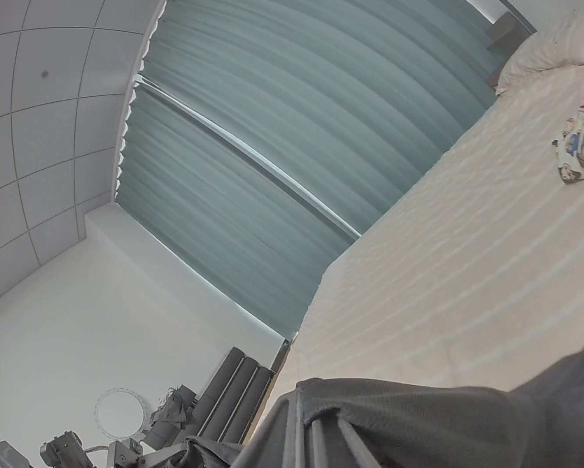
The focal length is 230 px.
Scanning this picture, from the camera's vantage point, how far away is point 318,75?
1386 mm

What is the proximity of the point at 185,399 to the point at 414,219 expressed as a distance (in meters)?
2.157

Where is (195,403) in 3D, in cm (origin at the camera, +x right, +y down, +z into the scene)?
(-89.5, 146.9, 158.8)

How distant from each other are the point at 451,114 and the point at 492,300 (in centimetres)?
142.2

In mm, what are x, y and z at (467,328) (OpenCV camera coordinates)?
(301, 150, 302)

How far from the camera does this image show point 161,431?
1242 mm

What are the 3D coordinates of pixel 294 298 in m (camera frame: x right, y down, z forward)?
(0.021, 0.654, 2.251)

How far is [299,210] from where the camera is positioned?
6.033 ft

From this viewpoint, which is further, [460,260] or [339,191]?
[339,191]

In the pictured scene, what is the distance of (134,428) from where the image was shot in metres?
1.323

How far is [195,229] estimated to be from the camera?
229.2 cm

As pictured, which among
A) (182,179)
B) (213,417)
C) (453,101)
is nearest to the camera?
(453,101)

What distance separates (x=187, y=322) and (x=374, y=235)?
2141mm

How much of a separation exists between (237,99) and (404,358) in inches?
74.40

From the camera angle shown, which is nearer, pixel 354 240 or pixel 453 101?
pixel 453 101

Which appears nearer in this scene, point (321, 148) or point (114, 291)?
point (321, 148)

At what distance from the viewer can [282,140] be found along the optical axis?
5.413ft

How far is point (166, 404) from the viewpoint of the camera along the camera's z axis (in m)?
1.425

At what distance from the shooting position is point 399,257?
73.9 cm

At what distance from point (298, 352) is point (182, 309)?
1.803 metres

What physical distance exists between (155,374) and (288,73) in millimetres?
2807

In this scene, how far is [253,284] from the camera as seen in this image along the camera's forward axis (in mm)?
2343

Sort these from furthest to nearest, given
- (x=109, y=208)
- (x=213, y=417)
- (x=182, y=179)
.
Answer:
(x=109, y=208), (x=182, y=179), (x=213, y=417)
